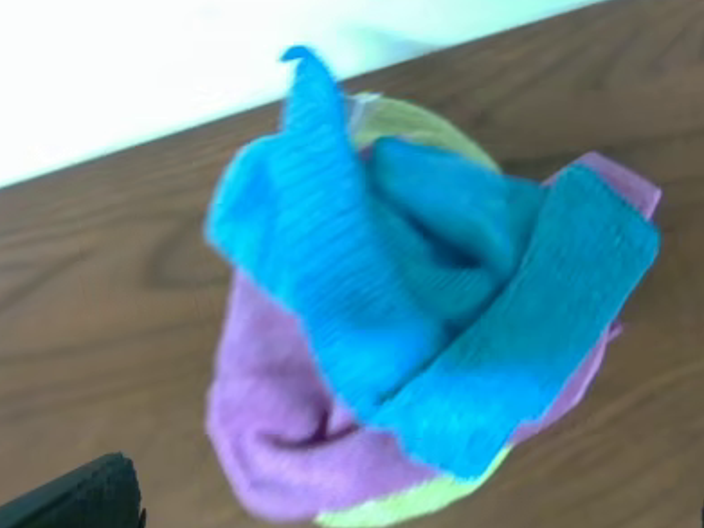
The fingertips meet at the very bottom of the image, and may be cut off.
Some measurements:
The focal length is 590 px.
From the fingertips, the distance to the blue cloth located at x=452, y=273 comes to 11 cm.
